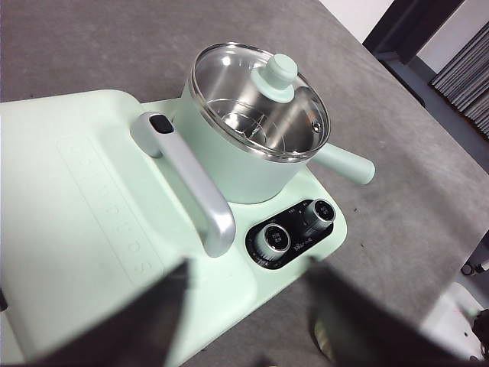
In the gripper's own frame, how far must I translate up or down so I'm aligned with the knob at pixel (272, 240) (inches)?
down: 4.0

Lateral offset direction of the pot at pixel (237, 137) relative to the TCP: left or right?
left

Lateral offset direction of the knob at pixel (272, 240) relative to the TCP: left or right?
right

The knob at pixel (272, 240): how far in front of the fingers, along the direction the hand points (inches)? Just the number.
7.8

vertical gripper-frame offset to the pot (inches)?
up: 0.1

